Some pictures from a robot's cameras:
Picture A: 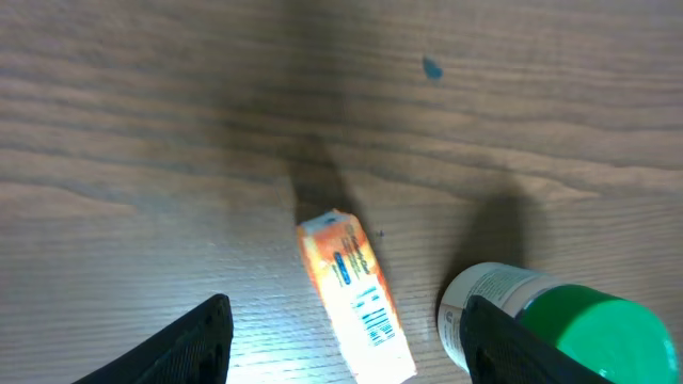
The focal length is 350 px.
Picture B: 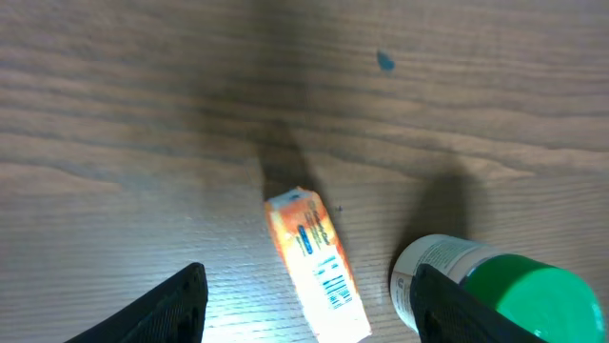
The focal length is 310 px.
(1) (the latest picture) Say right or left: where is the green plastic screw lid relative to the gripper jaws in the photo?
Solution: Right
